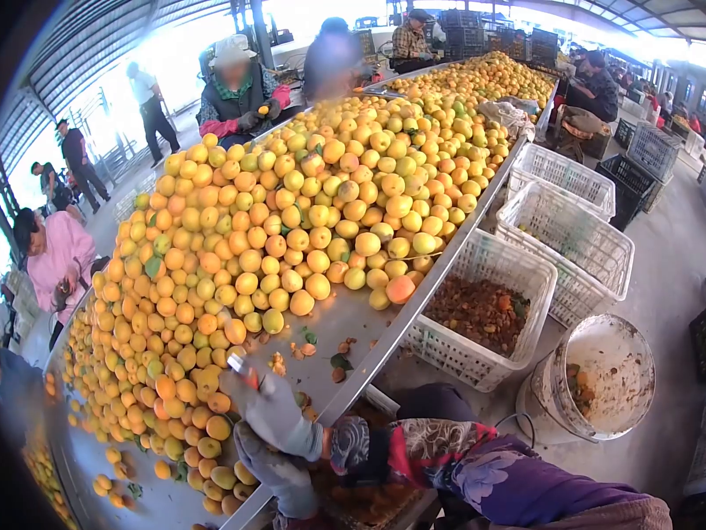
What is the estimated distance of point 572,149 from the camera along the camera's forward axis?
4.559 ft

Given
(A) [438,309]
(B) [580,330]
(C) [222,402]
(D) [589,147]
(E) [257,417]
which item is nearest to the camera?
(E) [257,417]

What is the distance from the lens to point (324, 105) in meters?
1.321

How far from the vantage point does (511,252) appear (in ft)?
2.281

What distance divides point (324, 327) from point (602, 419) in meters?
0.805

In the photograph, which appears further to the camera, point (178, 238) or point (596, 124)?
point (596, 124)

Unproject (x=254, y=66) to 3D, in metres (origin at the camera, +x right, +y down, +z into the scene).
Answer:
(-0.594, -1.092, 1.147)

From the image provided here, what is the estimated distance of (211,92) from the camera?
3.657ft

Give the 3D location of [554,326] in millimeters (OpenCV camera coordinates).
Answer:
(739, 233, 786)

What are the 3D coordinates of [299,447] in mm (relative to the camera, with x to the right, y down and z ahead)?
(-66, 196, 243)

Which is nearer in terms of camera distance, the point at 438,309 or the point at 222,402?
the point at 222,402

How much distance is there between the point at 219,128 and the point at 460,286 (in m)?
1.372

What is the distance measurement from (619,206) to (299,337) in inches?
66.91

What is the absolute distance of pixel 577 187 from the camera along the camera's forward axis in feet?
3.358

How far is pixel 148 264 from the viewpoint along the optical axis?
1.534 feet

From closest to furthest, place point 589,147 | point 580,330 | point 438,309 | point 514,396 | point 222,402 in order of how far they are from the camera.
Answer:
point 222,402
point 580,330
point 514,396
point 438,309
point 589,147

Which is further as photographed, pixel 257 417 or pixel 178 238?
pixel 178 238

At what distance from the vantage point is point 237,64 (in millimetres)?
1088

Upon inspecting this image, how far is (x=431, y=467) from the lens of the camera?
233mm

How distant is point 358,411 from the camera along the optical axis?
0.729m

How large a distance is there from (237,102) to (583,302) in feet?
5.934

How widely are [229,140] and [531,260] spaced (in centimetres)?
157.4

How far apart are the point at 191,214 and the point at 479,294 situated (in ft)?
2.803
